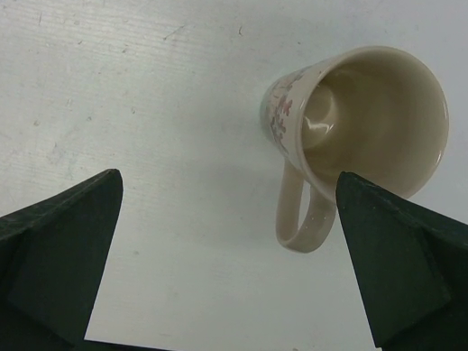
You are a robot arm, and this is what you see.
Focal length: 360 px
In this picture, the cream mug is left of the gripper or right?
A) right
B) left
A
0.055 m forward along the gripper axis — would that still leave it short of the cream mug?
A) Yes
B) No
A
